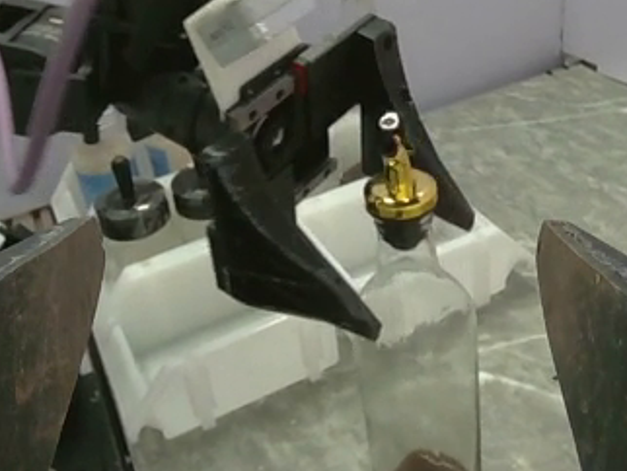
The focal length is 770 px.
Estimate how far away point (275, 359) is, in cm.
58.0
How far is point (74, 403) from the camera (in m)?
0.602
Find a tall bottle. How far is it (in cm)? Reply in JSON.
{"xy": [419, 370], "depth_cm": 38.9}
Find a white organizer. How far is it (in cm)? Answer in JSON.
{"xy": [195, 357], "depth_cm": 53.7}
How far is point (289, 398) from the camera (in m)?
0.595
